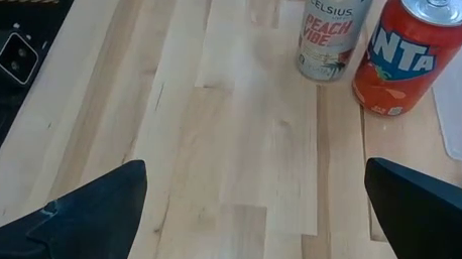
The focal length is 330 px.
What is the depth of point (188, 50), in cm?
38.2
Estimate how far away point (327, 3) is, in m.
0.262
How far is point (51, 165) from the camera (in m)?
0.322
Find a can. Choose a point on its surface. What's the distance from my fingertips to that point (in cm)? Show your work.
Where the fingertips would meet: at (263, 177), depth ≈ 10.9 cm
Can: at (427, 22), depth ≈ 22.5 cm
Ahead = object depth - fingertip depth = 22.5 - 10.9 = 11.6 cm
Right of the fingertips ≈ 12.5 cm
Down from the fingertips ≈ -8.8 cm
Distance = √(ahead² + right² + down²) = √(11.6² + 12.5² + (-8.8)²) = 19.2 cm
